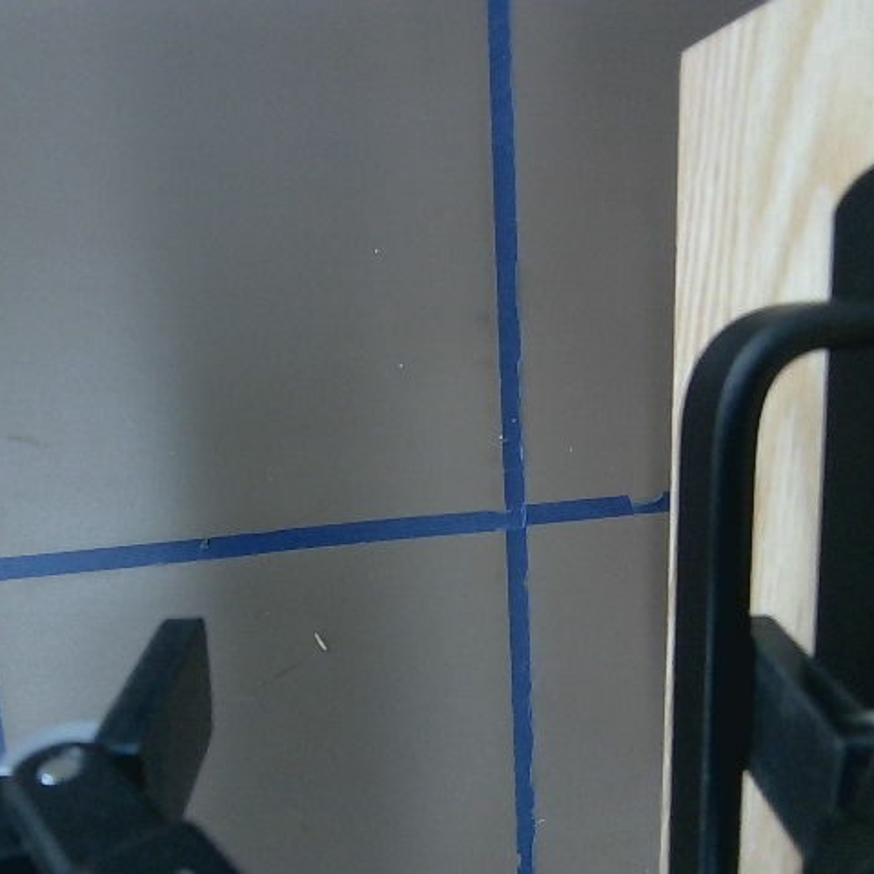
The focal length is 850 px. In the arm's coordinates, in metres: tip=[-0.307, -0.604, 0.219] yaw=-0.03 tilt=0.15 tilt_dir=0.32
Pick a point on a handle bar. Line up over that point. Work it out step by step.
Handle bar: pixel (700, 547)
Where the gripper would land: (367, 450)
Offset right in the image ≈ 0.031 m
Offset up in the image ≈ 0.025 m, ignoring height (the point only appears below the landing spot because of the viewpoint)
Image right, in the arm's axes = (cos(yaw), sin(yaw)) = (cos(-0.03), sin(-0.03)) = (1.000, -0.030)
Image up, in the arm's axes = (-sin(yaw), cos(yaw)) = (0.030, 1.000)
Move = offset right × image right + offset up × image up = 0.031 × (1.000, -0.030) + 0.025 × (0.030, 1.000) = (0.032, 0.024) m
New position = tip + move = (-0.307, -0.604) + (0.032, 0.024) = (-0.275, -0.580) m
Distance to move = √(0.032² + 0.024²) = 0.040 m
Already lined up (within 0.02 m)? 0.040 ≥ 0.02, so no
